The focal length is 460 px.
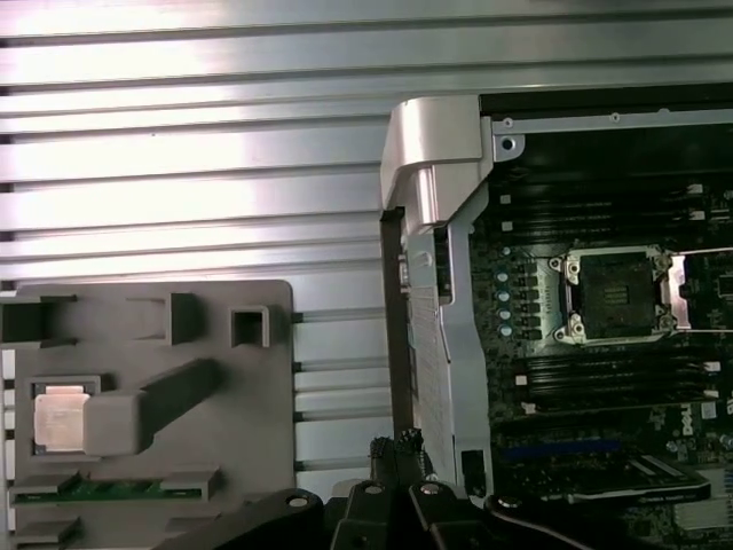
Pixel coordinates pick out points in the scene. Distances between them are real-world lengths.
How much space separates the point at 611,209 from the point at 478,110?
0.21 meters

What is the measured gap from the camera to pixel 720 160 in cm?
31.7

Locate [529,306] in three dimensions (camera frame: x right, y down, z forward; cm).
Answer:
(12.6, 1.9, 34.8)

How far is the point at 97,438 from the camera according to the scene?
0.22 metres

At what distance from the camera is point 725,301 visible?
0.36 m

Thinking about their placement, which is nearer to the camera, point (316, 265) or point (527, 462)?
point (527, 462)

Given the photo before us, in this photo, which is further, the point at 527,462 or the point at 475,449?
the point at 527,462

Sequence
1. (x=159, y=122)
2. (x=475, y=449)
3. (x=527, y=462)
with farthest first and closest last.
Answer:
(x=159, y=122) > (x=527, y=462) > (x=475, y=449)

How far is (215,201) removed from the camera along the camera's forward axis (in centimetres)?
36.9

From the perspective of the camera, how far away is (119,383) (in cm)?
35.7

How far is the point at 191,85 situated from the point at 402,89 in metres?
0.17

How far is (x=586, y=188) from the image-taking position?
35.3 centimetres

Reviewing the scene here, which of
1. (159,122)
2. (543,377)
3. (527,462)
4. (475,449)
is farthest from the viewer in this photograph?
(159,122)

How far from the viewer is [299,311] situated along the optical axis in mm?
368

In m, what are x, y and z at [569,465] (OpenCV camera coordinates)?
(0.143, 0.129, 0.314)

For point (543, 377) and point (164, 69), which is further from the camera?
point (164, 69)

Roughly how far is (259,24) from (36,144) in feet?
0.68

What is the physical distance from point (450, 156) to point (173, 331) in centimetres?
23.3

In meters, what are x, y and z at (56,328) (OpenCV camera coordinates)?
(-0.246, 0.038, 0.358)

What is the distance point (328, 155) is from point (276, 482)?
26.6 cm

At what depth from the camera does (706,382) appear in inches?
13.39

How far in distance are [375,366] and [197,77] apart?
278 mm

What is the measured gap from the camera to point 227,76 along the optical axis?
1.216ft
